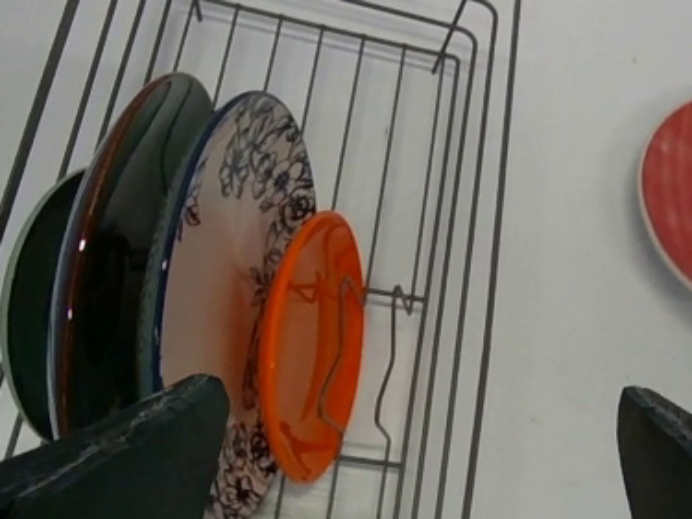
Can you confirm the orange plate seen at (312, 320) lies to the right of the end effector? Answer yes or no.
No.
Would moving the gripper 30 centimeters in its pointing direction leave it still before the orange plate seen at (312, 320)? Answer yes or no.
No.
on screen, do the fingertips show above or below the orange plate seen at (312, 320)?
Below.
